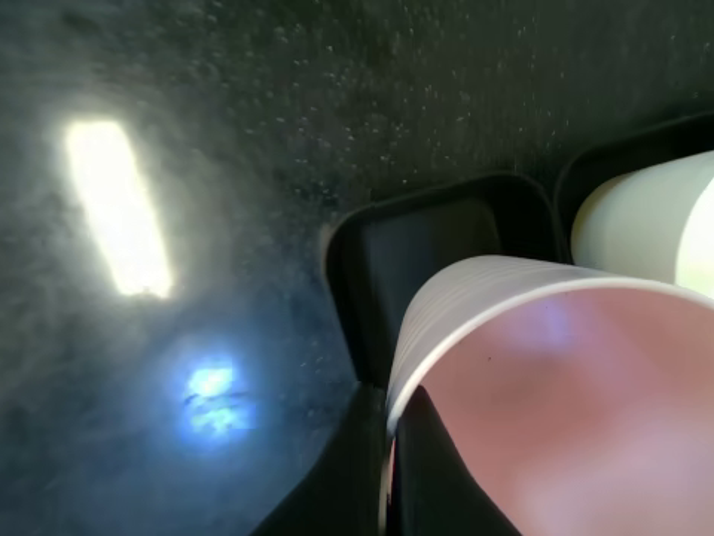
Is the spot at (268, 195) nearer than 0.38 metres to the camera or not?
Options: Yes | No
Yes
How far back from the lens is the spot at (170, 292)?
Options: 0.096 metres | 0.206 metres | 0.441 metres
0.206 metres
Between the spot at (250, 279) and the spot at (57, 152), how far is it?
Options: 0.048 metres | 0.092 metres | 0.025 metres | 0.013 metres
0.092 metres
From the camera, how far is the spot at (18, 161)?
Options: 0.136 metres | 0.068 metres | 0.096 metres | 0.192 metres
0.192 metres
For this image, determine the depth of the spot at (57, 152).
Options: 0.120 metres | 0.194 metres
0.194 metres
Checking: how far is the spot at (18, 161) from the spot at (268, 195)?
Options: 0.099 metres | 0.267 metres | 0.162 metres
0.099 metres
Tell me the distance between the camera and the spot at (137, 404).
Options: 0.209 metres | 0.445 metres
0.209 metres
